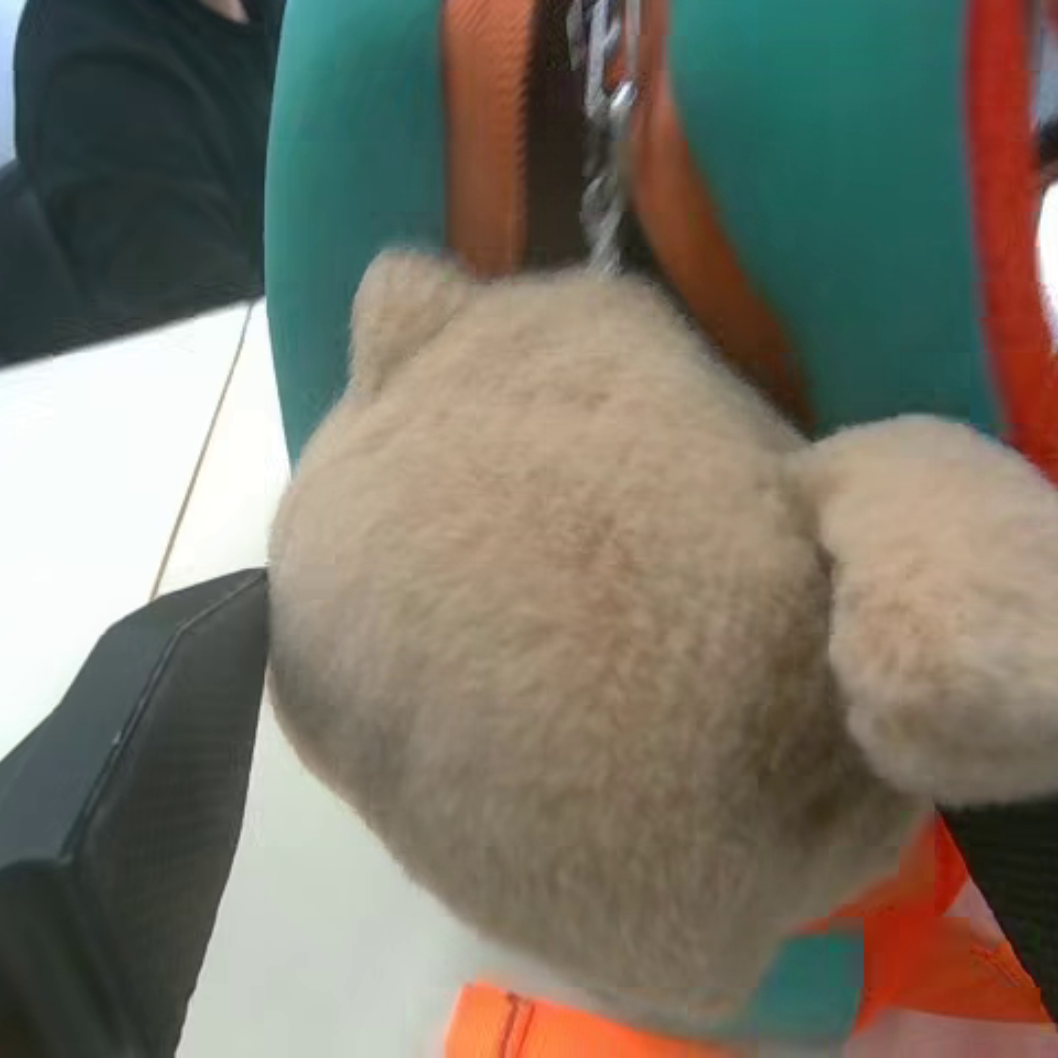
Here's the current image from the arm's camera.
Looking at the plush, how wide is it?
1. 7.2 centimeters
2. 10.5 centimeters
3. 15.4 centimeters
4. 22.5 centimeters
1
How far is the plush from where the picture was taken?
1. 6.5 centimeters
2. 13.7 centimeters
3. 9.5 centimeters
1
